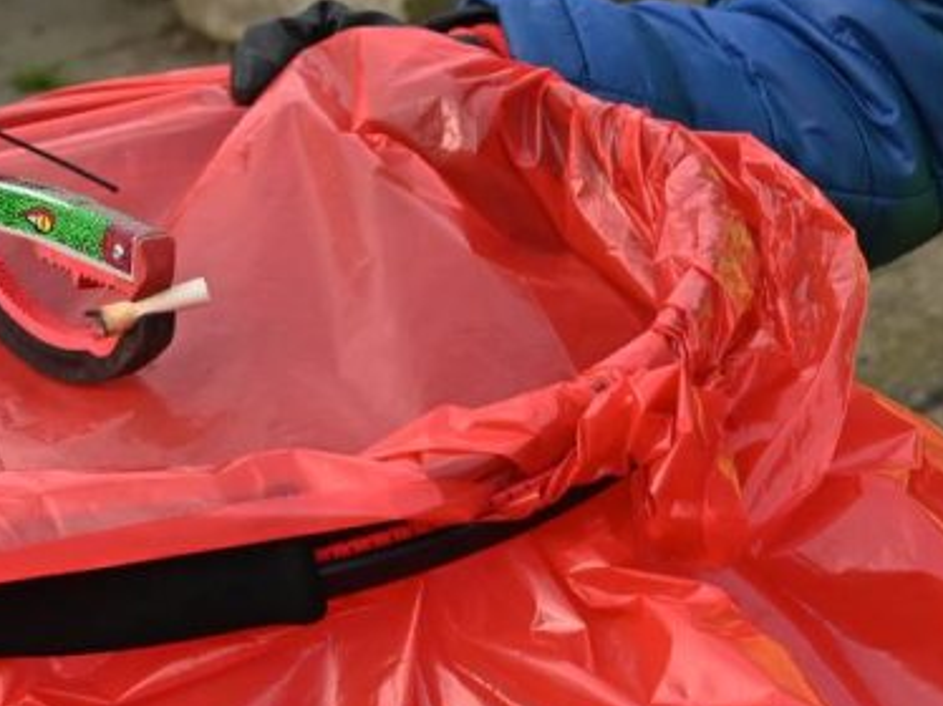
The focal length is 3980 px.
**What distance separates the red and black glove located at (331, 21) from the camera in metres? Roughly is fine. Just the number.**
1.6

